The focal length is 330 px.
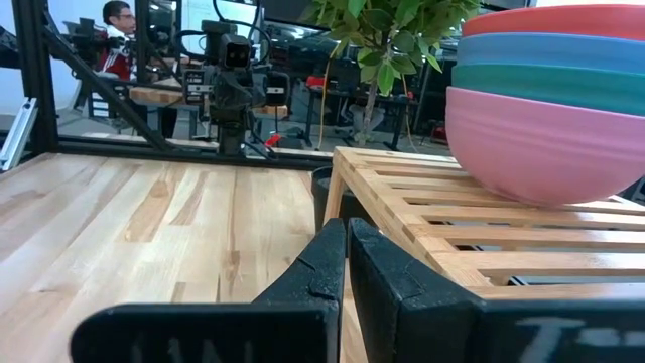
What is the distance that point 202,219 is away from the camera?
0.484 metres

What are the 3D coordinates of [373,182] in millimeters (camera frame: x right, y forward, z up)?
(37, 234, -1)

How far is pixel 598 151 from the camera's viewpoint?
7.34 inches

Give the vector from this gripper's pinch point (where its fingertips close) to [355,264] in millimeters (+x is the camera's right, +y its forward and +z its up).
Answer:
(-1, -18, -5)

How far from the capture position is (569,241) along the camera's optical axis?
177mm

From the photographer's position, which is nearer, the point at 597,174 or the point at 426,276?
the point at 426,276

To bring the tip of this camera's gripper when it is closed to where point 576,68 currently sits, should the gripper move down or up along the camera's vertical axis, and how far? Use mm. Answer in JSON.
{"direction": "up", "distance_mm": 82}

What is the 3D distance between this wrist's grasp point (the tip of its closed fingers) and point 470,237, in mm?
87

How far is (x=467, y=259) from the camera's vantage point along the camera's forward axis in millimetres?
146

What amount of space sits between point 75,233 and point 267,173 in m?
0.366

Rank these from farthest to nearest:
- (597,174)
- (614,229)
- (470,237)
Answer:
(614,229)
(597,174)
(470,237)

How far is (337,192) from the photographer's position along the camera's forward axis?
326 millimetres

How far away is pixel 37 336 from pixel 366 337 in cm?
31.5

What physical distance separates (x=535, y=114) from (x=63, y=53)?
0.793m

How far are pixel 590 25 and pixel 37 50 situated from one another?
83.1 cm

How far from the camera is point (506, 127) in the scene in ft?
0.706

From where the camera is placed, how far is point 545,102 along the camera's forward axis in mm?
198

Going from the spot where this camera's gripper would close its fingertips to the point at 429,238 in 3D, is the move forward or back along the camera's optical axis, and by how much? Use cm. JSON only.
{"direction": "forward", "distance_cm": 5.2}

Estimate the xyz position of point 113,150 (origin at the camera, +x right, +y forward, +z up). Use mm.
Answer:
(-440, 689, 64)

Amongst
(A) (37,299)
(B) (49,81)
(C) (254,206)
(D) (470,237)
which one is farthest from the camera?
(B) (49,81)

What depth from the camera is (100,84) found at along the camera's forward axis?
25.44 inches

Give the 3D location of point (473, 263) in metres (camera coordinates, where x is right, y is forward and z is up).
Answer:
(0.067, 0.144, -0.036)

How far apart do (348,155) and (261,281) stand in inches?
7.04

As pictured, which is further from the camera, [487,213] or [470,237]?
[487,213]

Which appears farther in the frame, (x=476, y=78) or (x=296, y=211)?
(x=296, y=211)

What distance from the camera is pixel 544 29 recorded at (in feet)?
0.648

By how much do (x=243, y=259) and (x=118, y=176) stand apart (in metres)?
0.345
